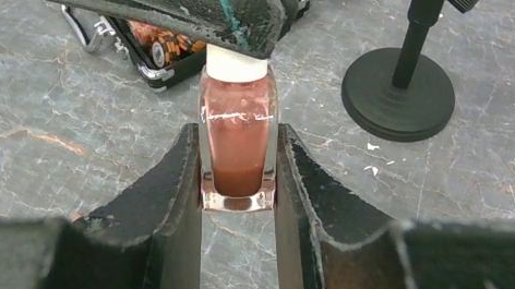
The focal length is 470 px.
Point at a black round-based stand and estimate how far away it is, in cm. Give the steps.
Location: (404, 116)
Edges: (343, 80), (453, 111)
Size in pixels = √((453 - 343)² + (111 - 80)²) = 114 px
Actual size ≈ 10.8 cm
Distance = focal length × actual size / size in pixels = 470 × 10.8 / 114 = 44.5 cm
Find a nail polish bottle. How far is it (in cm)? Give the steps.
Location: (237, 79)
Edges: (238, 53), (238, 211)
Size in pixels = 211 - 53 = 158 px
Actual size ≈ 4.1 cm
Distance = focal length × actual size / size in pixels = 470 × 4.1 / 158 = 12.2 cm
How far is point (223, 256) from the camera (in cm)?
38.7
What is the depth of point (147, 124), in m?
0.473
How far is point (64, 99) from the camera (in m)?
0.499
